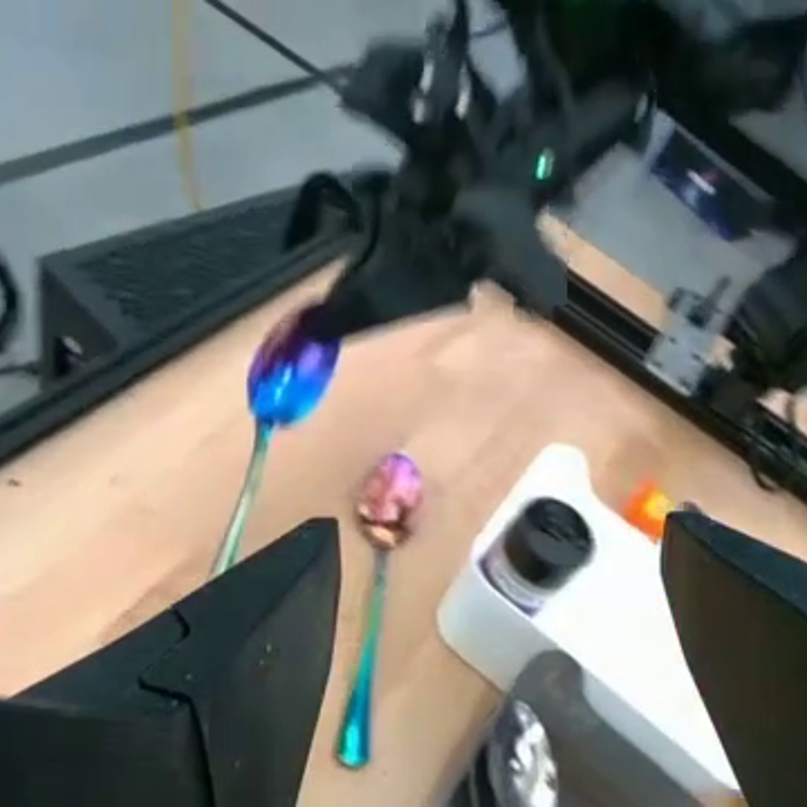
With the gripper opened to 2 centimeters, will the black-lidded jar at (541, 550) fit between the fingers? No
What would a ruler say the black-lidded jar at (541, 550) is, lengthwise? 5.9 centimeters
